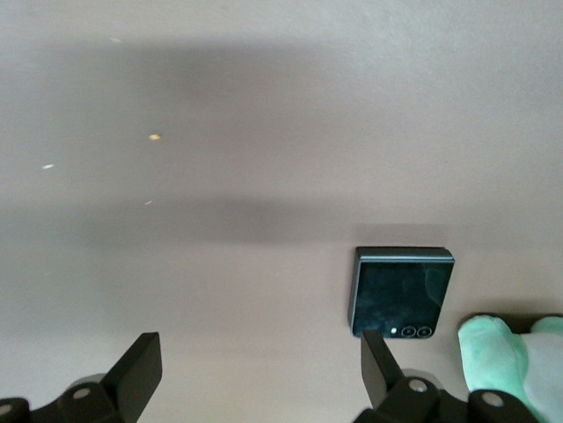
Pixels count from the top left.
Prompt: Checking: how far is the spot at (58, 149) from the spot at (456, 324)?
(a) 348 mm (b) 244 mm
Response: a

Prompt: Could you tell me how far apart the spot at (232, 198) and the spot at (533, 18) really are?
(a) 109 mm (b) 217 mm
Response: b

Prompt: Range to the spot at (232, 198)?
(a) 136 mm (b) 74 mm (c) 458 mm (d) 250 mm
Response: d

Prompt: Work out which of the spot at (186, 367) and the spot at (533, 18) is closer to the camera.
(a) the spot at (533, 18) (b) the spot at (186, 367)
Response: a

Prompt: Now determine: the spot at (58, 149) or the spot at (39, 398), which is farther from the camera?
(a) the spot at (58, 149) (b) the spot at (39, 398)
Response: b

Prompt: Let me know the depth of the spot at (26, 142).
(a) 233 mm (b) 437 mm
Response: a

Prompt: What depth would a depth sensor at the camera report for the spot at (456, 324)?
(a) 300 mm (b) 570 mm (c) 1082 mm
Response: a

